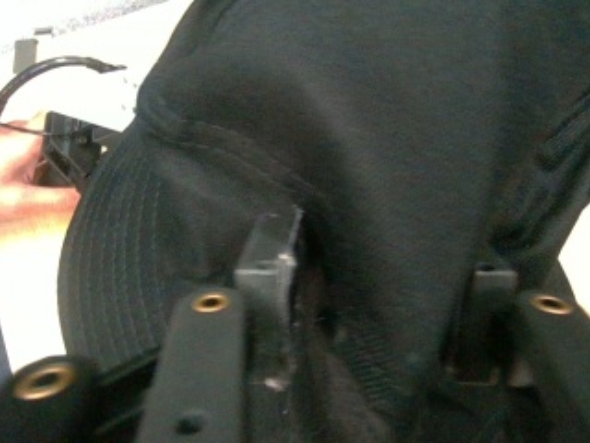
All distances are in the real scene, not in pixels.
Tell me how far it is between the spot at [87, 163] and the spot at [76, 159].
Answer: Roughly 8 mm.
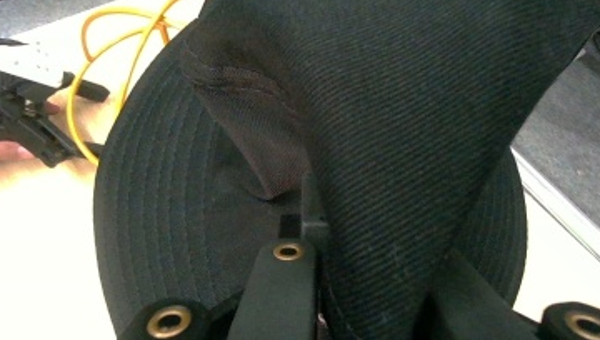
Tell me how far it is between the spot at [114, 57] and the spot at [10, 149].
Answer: Roughly 199 mm.
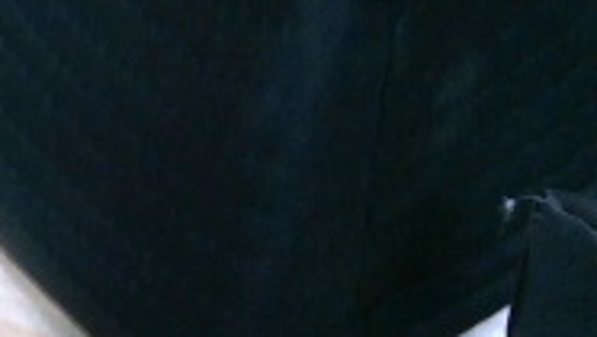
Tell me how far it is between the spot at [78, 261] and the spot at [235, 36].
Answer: Roughly 58 mm.
